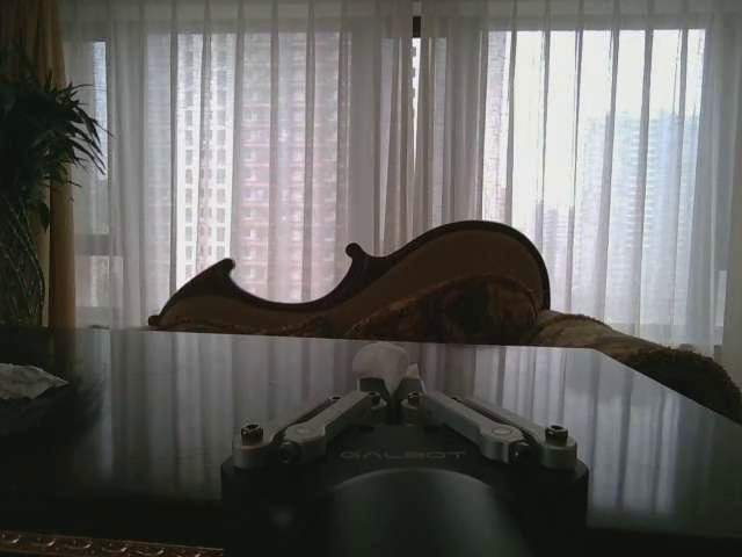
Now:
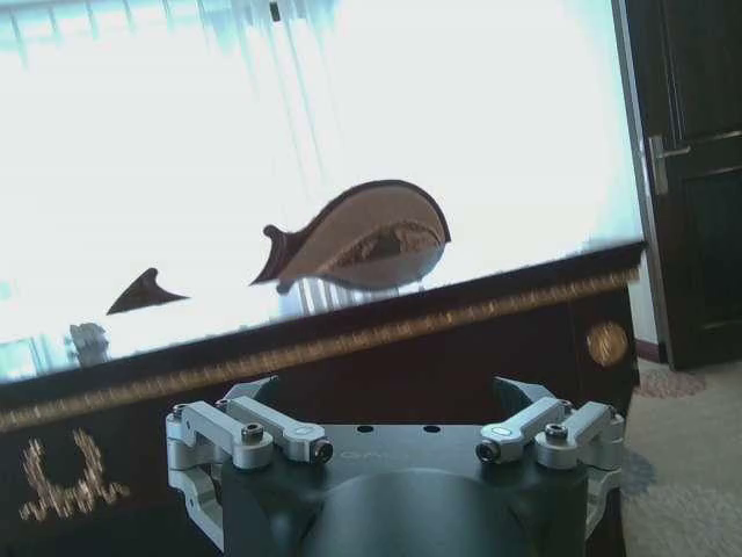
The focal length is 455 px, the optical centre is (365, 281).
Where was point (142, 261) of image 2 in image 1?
[224, 250]
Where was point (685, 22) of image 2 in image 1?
out of view
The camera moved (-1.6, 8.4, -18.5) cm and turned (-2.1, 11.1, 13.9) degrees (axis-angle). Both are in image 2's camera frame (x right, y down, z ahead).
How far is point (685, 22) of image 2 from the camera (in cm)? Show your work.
In image 1: out of view, so can't triangulate
Depth ≈ 163.0 cm
